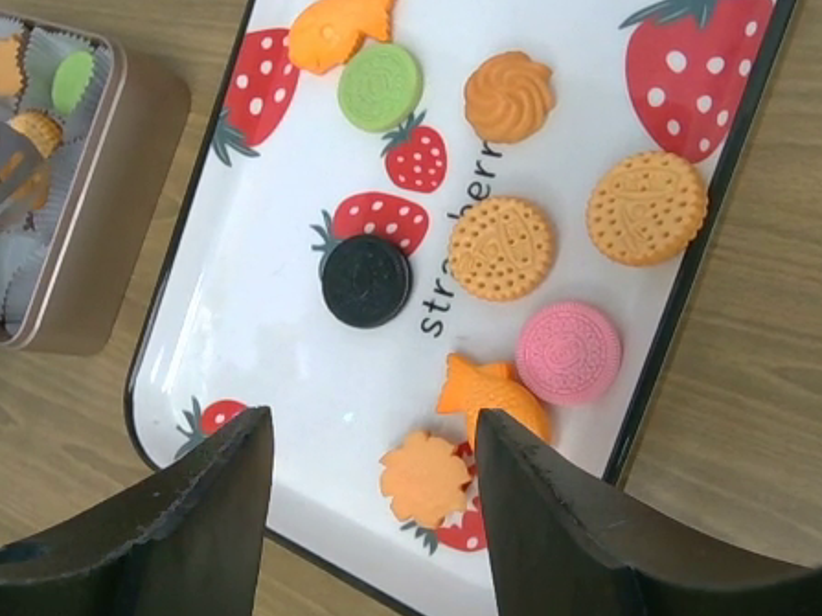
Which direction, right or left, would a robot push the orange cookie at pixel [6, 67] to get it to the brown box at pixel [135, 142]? Right
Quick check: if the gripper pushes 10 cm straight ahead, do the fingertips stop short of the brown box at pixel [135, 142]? Yep
